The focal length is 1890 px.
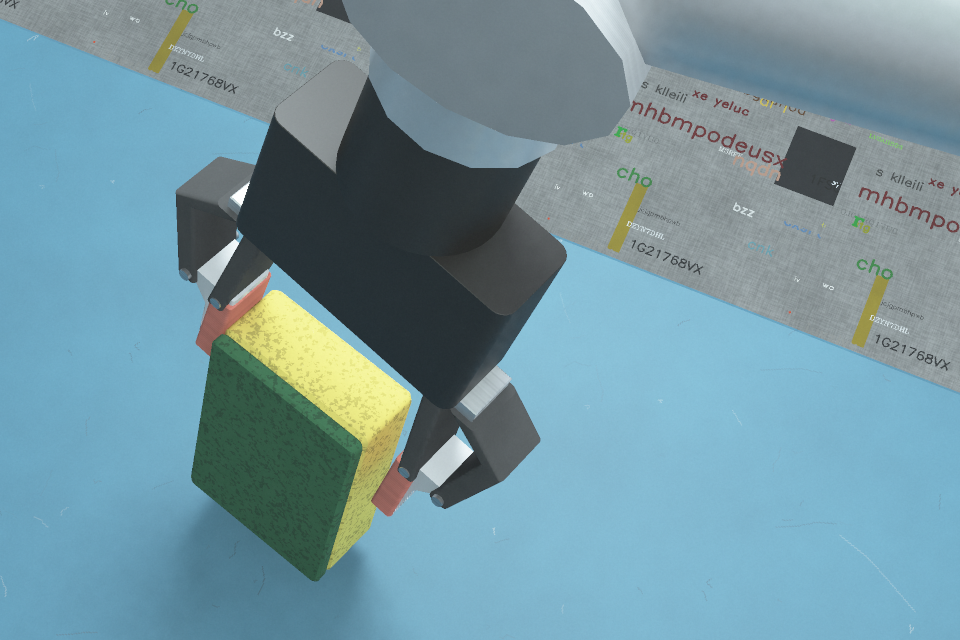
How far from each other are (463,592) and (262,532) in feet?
0.280

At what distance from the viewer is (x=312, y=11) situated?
189.6cm

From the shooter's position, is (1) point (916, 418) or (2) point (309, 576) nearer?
(2) point (309, 576)

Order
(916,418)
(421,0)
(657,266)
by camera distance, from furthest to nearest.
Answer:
(657,266) → (916,418) → (421,0)

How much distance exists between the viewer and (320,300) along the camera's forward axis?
1.978 ft

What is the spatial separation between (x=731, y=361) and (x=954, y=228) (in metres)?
1.071

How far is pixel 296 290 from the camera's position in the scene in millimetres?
809

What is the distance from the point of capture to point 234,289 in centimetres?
64.4

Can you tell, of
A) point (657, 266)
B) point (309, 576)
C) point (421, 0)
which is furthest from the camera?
point (657, 266)

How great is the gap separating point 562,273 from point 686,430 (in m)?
0.088

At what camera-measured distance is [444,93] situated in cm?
47.4

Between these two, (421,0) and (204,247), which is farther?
(204,247)

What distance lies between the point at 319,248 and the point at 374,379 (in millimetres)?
96

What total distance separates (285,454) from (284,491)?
2.4 cm

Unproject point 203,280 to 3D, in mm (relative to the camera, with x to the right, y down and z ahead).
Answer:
(-97, -14, 659)

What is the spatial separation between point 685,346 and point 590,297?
0.046 m

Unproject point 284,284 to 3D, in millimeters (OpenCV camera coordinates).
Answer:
(-84, -15, 810)

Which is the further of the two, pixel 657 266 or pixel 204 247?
pixel 657 266

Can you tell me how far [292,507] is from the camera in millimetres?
705

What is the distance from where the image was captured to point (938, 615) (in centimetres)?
75.5

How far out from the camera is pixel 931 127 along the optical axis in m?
0.385

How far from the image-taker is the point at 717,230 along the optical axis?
5.910ft

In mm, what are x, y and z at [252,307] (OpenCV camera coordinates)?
(-82, -4, 677)
